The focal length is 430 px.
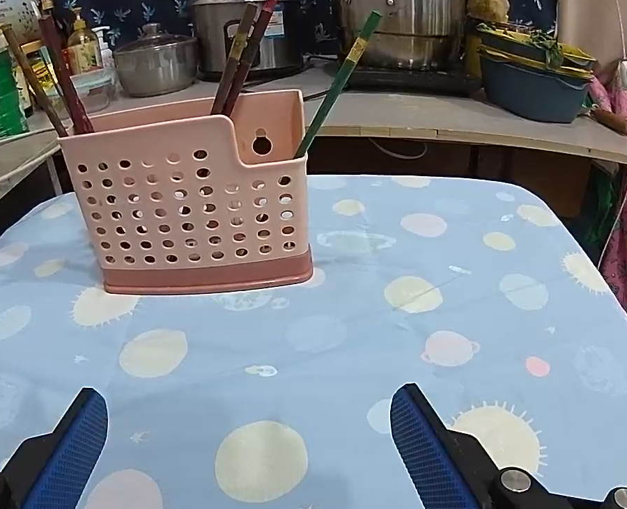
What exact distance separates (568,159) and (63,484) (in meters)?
0.883

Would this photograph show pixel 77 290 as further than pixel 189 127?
Yes

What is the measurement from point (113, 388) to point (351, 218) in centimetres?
28.3

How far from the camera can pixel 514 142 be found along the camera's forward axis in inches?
24.20

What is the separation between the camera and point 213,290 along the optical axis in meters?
0.347

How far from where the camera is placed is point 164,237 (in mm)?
323

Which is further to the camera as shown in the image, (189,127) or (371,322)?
(371,322)

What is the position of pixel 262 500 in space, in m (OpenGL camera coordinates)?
(-0.023, -0.131, -0.202)

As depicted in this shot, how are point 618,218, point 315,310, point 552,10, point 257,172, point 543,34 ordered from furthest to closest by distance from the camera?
point 552,10 → point 618,218 → point 543,34 → point 315,310 → point 257,172

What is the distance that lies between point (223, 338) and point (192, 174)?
0.120 m

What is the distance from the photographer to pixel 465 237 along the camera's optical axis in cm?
41.2

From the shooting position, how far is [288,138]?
13.68 inches

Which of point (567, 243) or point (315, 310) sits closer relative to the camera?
point (315, 310)

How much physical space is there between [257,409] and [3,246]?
38.3 centimetres

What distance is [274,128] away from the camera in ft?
1.129

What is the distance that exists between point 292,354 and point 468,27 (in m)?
0.886

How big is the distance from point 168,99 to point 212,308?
0.612 m

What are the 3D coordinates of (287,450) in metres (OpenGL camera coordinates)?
(-0.013, -0.111, -0.229)

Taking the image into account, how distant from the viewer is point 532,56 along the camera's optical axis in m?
0.618

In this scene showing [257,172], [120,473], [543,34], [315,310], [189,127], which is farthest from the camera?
[543,34]

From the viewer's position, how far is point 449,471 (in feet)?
0.261

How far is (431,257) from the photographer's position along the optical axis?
38.3 cm

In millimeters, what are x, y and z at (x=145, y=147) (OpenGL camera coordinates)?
(-115, 76, -280)
